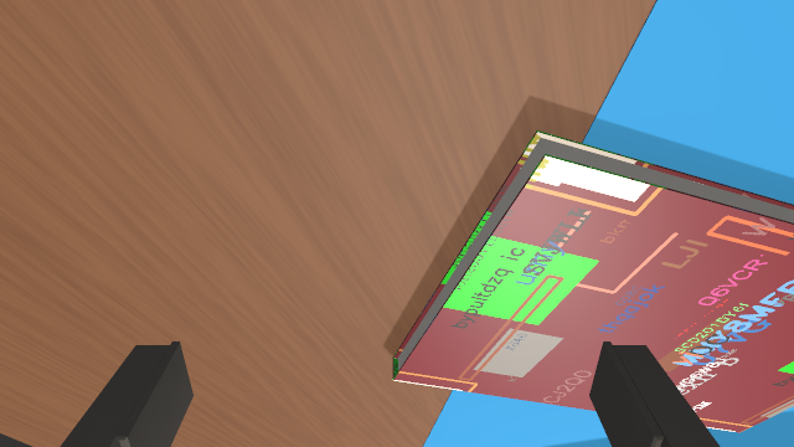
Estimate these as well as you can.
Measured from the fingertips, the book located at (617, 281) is 0.112 meters away.
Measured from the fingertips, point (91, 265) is 0.149 meters away.
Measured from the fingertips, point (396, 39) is 0.084 meters away.
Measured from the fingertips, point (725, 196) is 0.129 meters away.
